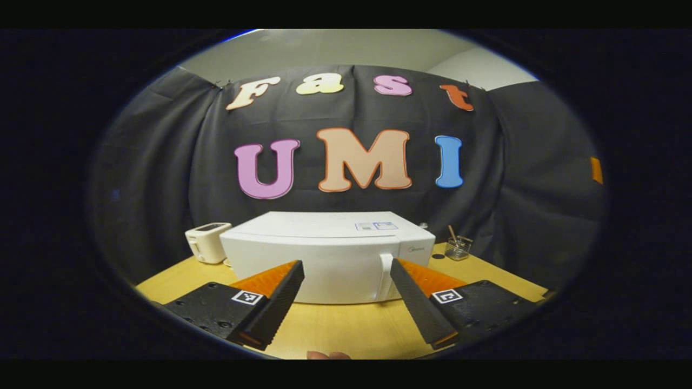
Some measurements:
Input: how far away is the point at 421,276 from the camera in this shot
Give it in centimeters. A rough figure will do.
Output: 10 centimeters
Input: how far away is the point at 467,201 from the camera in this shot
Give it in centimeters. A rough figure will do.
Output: 60 centimeters
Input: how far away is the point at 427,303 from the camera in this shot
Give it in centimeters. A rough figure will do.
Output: 6 centimeters
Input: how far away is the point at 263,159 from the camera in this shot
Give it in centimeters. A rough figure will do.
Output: 60 centimeters
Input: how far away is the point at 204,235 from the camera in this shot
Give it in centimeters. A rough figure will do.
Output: 43 centimeters
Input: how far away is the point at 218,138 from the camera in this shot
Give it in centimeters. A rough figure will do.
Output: 56 centimeters
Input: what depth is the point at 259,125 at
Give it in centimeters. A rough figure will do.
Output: 58 centimeters
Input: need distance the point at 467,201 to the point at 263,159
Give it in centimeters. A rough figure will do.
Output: 86 centimeters
